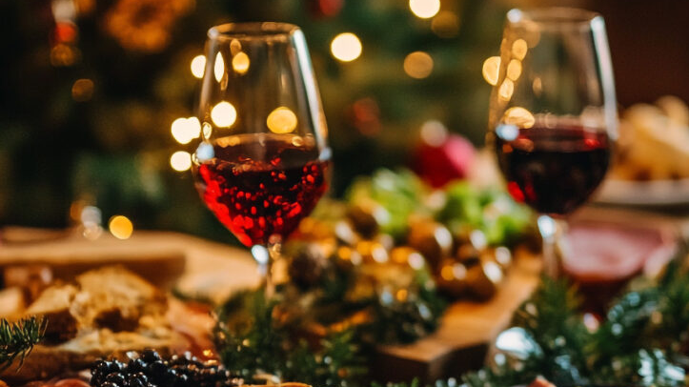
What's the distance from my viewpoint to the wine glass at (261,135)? approximately 987 mm
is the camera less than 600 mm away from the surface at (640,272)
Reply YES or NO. NO
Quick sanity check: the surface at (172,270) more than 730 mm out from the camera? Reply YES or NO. YES
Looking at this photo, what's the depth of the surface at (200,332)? approximately 1027 mm
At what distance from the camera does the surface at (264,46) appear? approximately 966 mm
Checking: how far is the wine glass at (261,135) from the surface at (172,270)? approximately 299 mm
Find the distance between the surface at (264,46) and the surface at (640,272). approximately 453 mm
